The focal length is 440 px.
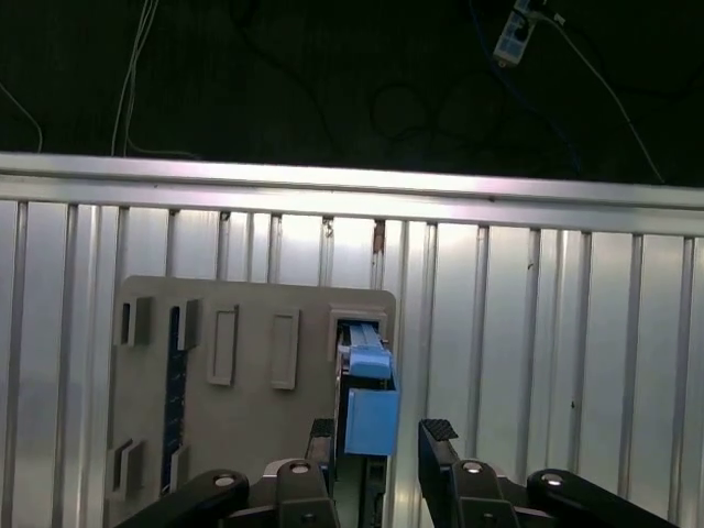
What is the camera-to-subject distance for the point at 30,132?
1.195 metres

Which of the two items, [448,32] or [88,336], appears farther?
[448,32]

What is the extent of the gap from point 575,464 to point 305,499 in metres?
0.317

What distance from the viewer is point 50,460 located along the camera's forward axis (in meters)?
0.337

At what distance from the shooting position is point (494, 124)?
1.172 metres

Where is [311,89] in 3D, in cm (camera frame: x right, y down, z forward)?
(-10.4, -49.0, 117.9)

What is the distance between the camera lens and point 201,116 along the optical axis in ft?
3.886

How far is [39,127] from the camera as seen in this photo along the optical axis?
47.02 inches

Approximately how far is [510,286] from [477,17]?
3.642 ft

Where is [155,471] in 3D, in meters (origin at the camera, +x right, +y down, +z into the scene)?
(-0.147, 0.152, 0.326)

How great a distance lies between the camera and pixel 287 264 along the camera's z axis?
0.337m

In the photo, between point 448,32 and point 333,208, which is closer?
point 333,208

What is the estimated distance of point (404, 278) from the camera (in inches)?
13.31

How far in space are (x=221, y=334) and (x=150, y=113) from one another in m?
1.089

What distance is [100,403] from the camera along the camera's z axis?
1.103 ft

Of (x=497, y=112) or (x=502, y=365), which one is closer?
(x=502, y=365)

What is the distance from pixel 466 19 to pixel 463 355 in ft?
3.748

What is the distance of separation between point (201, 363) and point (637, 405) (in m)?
0.337

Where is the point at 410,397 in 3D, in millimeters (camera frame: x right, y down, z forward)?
(47, 98, 336)

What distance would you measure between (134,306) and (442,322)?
226 mm

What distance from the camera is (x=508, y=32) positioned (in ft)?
3.811
